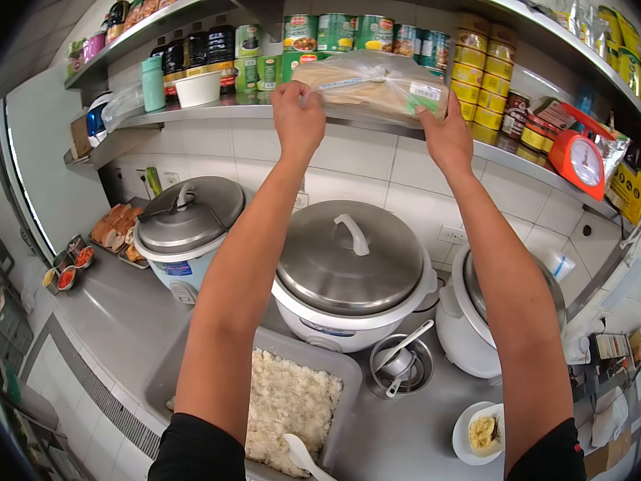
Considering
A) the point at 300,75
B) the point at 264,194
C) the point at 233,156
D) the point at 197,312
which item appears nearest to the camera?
the point at 197,312

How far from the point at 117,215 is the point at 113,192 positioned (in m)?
0.28

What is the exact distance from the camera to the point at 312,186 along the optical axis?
914 millimetres

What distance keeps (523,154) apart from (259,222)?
647 millimetres

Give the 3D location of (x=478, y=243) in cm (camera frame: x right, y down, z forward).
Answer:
(18.7, 0.4, 24.7)

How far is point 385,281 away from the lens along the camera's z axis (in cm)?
60.5

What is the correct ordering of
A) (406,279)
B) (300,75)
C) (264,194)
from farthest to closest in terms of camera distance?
1. (406,279)
2. (300,75)
3. (264,194)

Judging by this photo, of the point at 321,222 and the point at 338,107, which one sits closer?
the point at 338,107

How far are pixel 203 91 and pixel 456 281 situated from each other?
2.753ft

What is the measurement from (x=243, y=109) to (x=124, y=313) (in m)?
0.90

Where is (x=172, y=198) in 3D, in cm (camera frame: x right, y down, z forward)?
(-45.7, -12.8, 65.4)

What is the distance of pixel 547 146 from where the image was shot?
392 mm

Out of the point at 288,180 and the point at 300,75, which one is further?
the point at 300,75

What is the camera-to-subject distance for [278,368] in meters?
0.62

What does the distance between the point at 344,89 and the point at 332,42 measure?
0.31 metres

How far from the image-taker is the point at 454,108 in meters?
0.29

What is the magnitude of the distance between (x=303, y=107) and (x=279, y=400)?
631 millimetres

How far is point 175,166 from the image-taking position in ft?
3.42

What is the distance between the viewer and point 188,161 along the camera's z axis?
1.00 m

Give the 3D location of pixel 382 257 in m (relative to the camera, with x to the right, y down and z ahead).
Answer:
(0.154, 0.043, 0.597)

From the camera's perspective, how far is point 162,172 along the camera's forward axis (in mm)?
1077

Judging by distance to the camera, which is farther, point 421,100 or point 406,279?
point 406,279

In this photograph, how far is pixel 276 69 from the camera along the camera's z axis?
572 mm
